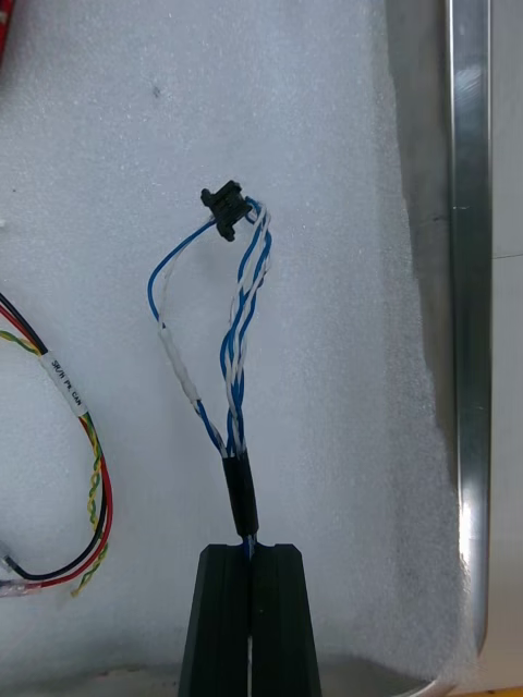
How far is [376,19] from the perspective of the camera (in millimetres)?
129

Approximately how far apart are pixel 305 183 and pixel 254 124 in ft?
0.079

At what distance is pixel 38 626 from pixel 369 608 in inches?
5.32

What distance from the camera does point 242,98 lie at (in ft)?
0.432

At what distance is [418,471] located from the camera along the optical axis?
0.544 feet

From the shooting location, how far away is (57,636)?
0.173 metres

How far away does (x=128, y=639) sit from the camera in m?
0.175

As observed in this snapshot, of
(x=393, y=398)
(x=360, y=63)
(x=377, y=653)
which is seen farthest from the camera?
(x=377, y=653)

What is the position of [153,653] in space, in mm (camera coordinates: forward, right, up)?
(176, -41, -127)

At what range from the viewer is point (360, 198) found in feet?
0.461

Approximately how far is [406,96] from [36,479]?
182mm

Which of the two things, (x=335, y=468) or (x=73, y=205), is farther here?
(x=335, y=468)

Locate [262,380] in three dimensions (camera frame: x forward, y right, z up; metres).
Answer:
(0.153, 0.003, -0.011)

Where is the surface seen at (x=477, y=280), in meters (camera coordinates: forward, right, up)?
(0.126, 0.067, 0.020)

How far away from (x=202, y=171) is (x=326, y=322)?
6.4 cm

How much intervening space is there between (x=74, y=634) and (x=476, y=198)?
0.216 meters

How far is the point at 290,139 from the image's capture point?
13.5 centimetres

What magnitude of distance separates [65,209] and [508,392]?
17.2 cm

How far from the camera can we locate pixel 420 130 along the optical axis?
0.433ft

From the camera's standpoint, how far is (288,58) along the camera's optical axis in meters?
0.130

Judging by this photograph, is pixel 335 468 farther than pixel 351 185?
Yes

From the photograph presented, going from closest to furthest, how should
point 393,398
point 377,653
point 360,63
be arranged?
point 360,63
point 393,398
point 377,653

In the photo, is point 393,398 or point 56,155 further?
point 393,398
